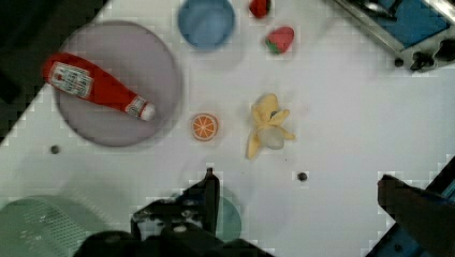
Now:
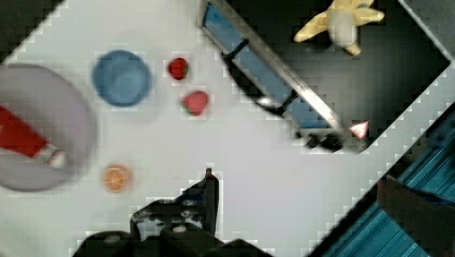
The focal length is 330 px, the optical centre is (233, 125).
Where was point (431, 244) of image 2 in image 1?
on the gripper
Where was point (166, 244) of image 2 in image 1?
on the gripper
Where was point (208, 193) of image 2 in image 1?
on the gripper
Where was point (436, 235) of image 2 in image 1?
on the gripper
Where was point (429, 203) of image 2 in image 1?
on the gripper
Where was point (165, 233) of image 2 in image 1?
on the gripper
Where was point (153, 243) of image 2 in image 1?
on the gripper
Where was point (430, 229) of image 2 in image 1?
on the gripper
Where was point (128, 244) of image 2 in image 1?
on the gripper
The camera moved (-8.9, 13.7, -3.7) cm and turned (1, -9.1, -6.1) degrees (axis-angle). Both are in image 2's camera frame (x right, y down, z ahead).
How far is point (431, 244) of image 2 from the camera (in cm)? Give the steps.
Same point in image 1: it moves with the camera, so can't triangulate
Estimated depth ≈ 12.6 cm
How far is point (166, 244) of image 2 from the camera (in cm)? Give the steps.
Same point in image 1: it moves with the camera, so can't triangulate
Estimated depth ≈ 9.9 cm
